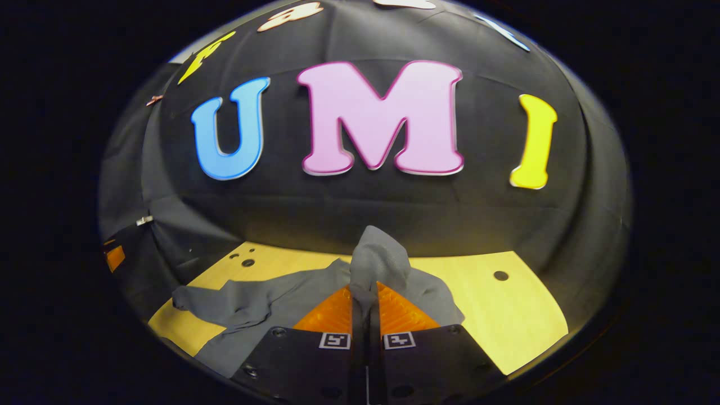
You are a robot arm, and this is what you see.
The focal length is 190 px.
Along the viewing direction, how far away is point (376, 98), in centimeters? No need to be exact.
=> 31 centimeters.
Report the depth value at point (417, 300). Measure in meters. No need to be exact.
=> 0.15 meters.
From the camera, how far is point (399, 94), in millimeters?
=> 297 millimeters.
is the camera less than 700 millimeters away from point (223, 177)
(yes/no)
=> Yes.
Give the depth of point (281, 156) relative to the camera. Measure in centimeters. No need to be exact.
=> 39 centimeters.
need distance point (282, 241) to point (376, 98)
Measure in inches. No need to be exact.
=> 22 inches.
